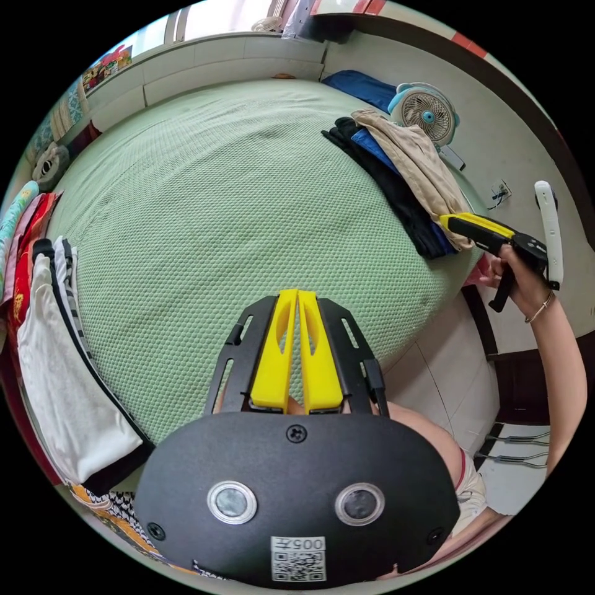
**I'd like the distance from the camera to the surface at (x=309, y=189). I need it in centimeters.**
approx. 28.9 centimeters

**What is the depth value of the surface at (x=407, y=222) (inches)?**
approx. 11.8 inches

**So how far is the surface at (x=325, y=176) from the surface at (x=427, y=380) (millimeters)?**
approx. 1278 millimeters

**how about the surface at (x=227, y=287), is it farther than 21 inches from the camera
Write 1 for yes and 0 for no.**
0

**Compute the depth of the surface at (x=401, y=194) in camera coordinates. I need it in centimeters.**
approx. 28.5 centimeters

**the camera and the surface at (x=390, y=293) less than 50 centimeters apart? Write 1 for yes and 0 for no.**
1

